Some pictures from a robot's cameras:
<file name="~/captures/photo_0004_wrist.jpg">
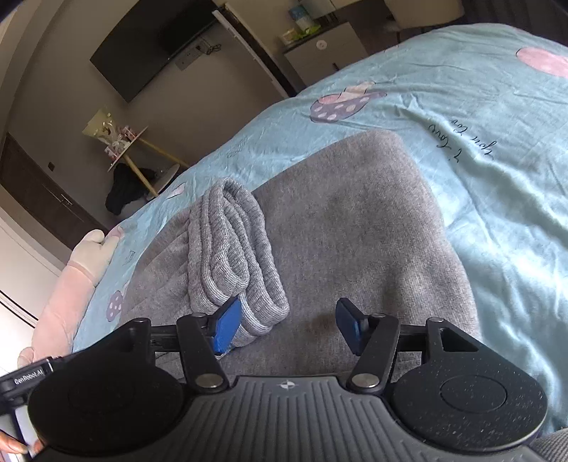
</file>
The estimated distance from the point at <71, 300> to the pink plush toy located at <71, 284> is 4.8 centimeters.
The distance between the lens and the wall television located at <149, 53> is 129.7 centimeters.
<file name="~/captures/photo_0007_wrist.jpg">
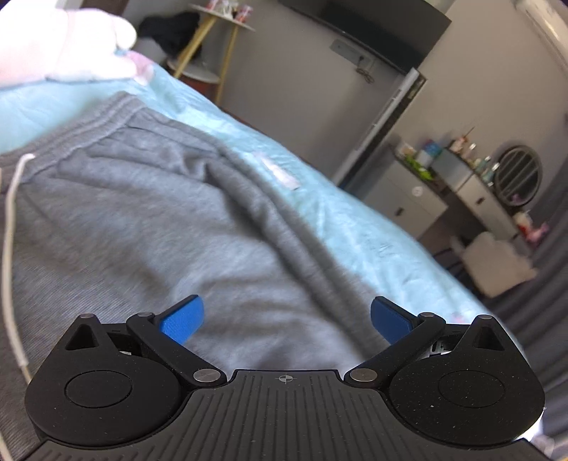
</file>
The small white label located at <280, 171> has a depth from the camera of 38.1 centimeters.
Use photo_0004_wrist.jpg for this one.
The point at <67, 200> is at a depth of 216.4 centimeters.
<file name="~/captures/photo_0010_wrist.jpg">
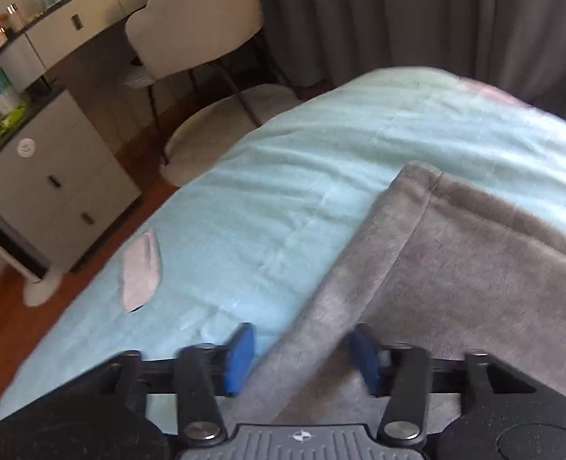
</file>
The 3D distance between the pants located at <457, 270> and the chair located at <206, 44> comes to 91.8 centimeters.
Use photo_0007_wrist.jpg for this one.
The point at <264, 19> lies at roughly 131.7 centimeters from the camera.
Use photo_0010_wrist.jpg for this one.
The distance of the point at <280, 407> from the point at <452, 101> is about 23.8 centimeters.
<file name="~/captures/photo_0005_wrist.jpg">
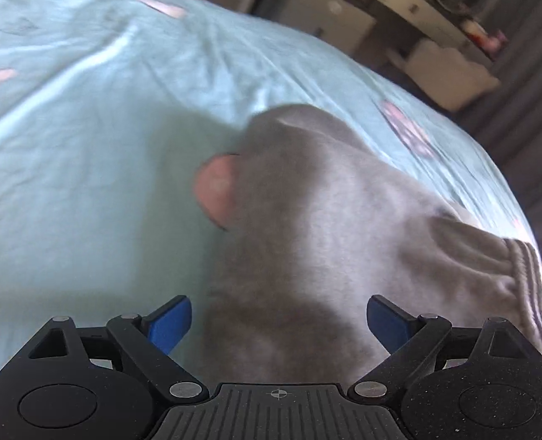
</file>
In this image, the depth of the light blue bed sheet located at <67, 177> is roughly 17.9 centimeters.
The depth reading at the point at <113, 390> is 5.6 centimeters.
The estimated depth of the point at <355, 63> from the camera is 51.3 centimeters.
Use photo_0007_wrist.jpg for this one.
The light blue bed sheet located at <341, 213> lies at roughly 38.5 centimeters from the camera.
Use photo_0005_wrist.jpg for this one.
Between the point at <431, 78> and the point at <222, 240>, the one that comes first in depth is the point at <222, 240>.
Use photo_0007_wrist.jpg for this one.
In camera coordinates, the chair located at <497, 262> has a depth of 103.2 centimeters.
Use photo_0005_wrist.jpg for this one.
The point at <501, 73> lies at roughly 123.4 centimeters from the camera.
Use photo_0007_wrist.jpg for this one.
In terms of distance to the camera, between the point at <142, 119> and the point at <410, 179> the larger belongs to the point at <410, 179>.
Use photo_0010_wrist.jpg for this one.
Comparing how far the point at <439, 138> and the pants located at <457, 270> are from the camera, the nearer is the pants located at <457, 270>.
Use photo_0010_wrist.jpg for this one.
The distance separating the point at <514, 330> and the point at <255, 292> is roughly 12.5 centimeters.
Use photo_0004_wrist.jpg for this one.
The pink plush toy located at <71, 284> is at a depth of 59.8 centimeters.
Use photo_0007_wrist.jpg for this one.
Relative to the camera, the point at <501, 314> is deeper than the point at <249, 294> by 100.3 centimeters.
